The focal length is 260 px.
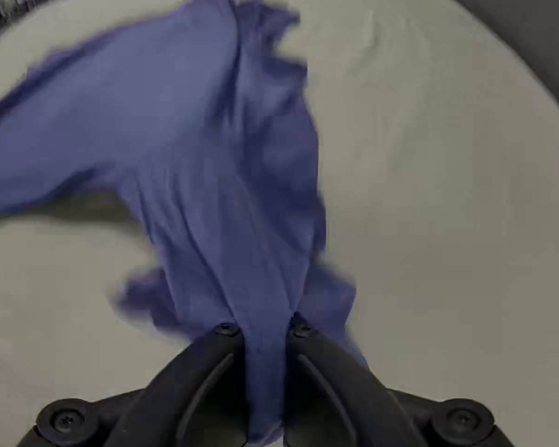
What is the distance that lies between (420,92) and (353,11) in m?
0.198

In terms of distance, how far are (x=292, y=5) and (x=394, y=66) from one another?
0.618 ft

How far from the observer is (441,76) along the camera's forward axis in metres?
0.247

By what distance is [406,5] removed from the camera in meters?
0.346

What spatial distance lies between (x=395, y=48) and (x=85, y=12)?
605 millimetres

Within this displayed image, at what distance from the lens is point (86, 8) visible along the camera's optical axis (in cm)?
34.3

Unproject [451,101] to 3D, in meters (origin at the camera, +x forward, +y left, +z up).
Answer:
(0.233, -0.193, 0.130)

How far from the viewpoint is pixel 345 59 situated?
0.242 meters

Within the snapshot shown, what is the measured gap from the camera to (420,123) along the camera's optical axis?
0.218 meters

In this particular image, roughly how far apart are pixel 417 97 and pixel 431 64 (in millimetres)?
90

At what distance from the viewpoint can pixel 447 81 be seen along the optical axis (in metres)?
0.245

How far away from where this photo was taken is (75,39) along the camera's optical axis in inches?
10.67

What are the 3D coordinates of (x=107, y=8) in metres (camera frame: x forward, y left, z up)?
(0.324, 0.331, 0.416)

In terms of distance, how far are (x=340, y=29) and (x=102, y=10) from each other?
0.466 m

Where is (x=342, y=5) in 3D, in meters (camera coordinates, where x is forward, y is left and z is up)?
(0.313, -0.106, 0.337)

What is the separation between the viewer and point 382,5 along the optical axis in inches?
13.02

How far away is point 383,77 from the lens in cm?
23.4

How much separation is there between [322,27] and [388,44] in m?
0.088
